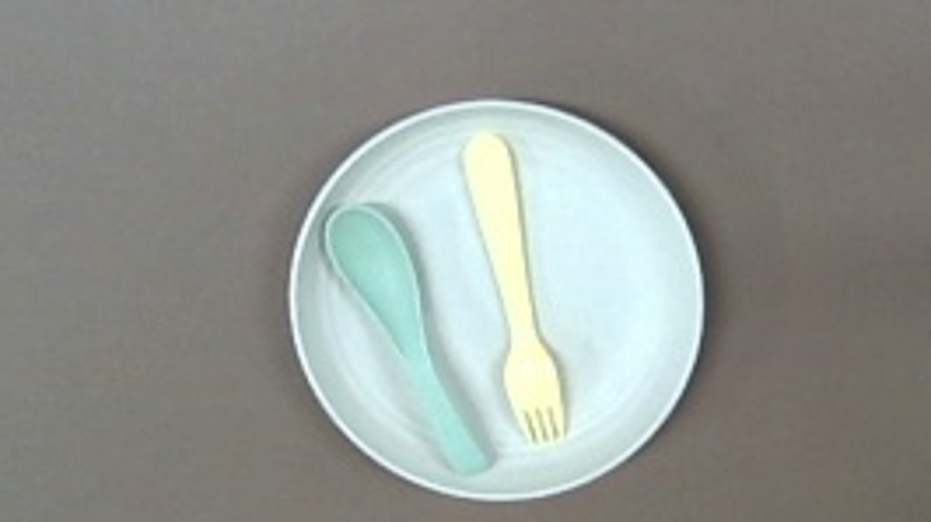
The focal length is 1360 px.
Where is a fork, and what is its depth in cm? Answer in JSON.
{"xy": [533, 380], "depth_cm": 67.2}
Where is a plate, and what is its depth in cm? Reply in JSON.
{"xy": [610, 239], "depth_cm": 66.4}
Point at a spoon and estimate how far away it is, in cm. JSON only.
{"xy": [362, 239], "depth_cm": 65.8}
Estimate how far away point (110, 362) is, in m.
0.685
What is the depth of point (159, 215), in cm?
67.1
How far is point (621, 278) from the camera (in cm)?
66.7
